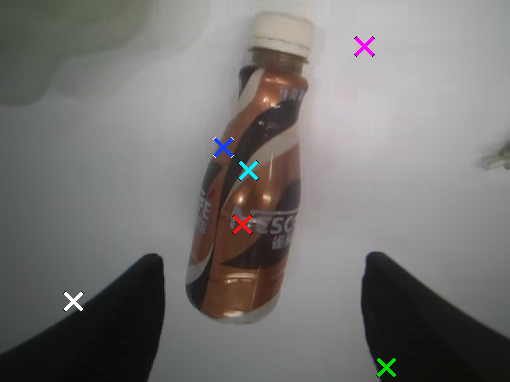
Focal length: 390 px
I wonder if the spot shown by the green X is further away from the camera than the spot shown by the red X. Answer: nope
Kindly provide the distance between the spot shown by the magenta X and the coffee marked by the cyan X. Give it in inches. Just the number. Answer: 4.0
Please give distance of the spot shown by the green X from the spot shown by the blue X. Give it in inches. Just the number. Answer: 5.4
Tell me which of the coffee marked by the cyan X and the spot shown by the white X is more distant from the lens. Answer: spot shown by the white X
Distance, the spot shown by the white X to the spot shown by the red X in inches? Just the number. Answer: 6.9
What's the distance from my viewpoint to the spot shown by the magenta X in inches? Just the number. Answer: 8.9
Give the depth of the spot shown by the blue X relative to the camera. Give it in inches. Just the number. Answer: 8.3
